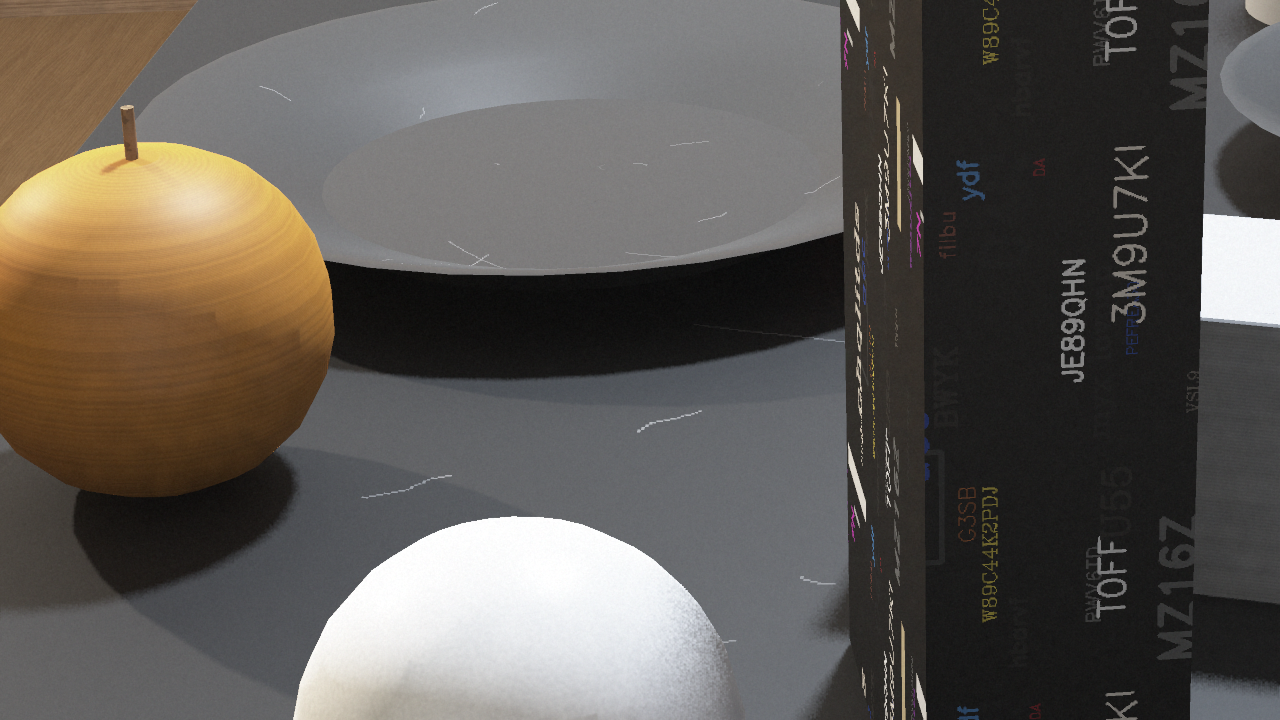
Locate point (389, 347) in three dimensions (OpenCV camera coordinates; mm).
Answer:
(-53, -3, 746)

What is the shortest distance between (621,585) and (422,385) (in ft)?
0.767

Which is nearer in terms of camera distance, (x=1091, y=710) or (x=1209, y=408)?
(x=1091, y=710)

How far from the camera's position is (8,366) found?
65.0cm

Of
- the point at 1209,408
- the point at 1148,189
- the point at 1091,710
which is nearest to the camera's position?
the point at 1148,189

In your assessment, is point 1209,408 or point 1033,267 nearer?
point 1033,267

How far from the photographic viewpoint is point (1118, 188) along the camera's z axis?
0.480 meters

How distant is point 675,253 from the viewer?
0.780 m

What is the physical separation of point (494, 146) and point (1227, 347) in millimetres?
286

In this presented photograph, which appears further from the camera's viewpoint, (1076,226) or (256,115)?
(256,115)

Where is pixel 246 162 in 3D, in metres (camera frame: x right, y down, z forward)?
(-0.093, -0.047, 0.826)

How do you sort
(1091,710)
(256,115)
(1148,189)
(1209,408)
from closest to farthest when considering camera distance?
1. (1148,189)
2. (1091,710)
3. (1209,408)
4. (256,115)

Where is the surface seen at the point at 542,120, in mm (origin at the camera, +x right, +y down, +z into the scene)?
(-24, -59, 868)

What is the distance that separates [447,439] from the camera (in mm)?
700

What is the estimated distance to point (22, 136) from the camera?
375.4cm

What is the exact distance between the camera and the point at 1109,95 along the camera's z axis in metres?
0.475

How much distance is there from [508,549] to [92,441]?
6.79 inches

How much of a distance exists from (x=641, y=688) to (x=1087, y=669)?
0.068 meters

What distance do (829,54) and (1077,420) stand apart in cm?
39.2

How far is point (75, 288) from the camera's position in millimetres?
642

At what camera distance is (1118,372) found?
490mm

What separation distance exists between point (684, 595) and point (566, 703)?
34mm

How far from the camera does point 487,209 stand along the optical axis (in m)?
0.810
